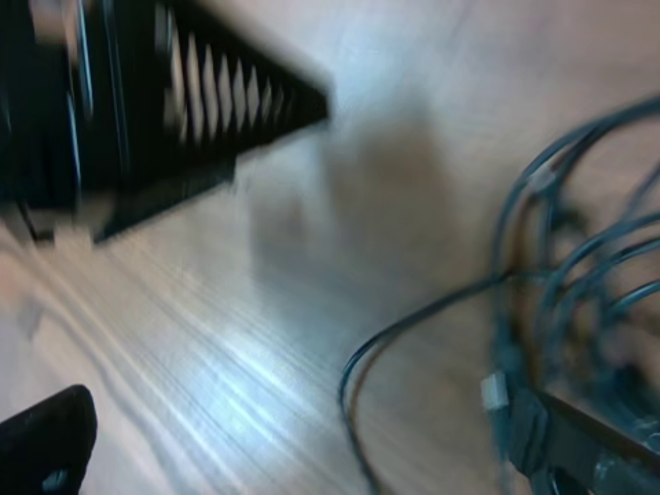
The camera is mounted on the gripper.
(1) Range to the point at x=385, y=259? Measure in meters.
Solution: Approx. 0.229 m.
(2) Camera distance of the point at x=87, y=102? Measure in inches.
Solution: Approx. 4.0 in.
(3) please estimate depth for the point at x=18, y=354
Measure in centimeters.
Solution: Approx. 42.0 cm.
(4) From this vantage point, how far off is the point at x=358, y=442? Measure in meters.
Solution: Approx. 0.229 m.
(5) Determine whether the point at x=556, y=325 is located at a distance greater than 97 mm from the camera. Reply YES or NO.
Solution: YES.
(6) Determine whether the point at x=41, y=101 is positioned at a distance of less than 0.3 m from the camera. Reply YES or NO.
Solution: YES.
